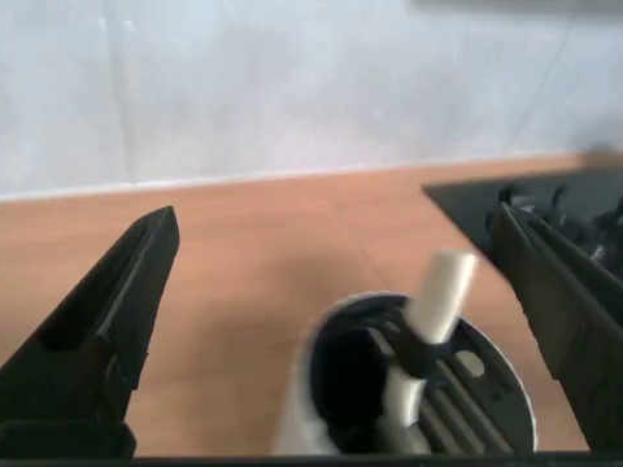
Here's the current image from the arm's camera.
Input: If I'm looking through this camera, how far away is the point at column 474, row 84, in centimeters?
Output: ~81.0 cm
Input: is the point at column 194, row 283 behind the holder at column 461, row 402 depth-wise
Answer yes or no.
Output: yes
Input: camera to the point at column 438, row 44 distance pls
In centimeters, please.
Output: ~73.6 cm
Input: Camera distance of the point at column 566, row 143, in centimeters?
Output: ~98.6 cm
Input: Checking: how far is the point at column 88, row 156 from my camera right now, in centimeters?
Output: ~65.4 cm
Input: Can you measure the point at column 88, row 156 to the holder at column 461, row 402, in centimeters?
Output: ~63.7 cm
